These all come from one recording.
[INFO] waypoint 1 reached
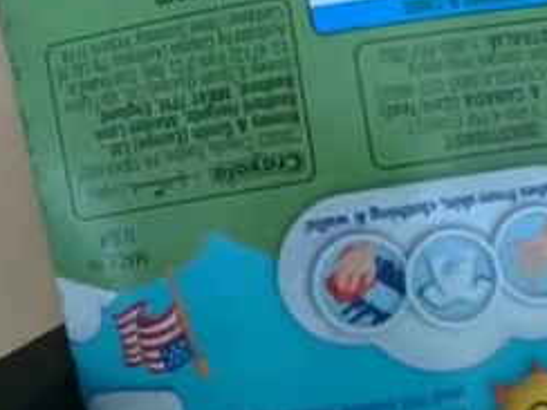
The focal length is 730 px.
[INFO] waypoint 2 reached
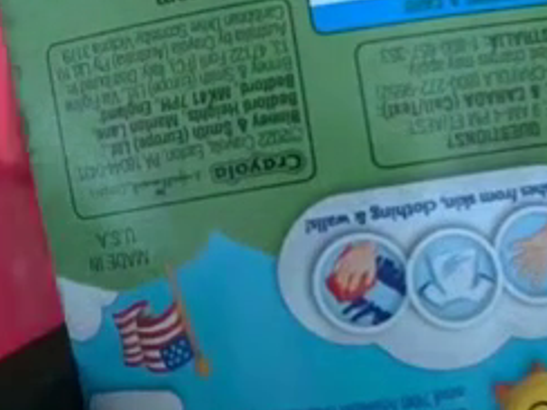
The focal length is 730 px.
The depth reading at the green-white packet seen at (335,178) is 7.8 centimeters.
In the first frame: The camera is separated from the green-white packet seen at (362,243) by 7.8 centimeters.
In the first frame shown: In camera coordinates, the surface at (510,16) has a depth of 7.7 centimeters.
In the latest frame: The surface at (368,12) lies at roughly 7.7 centimeters from the camera.
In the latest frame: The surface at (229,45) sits 7.9 centimeters from the camera.
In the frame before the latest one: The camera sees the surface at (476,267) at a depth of 7.8 centimeters.
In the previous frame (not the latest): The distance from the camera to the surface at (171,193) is 8.0 centimeters.
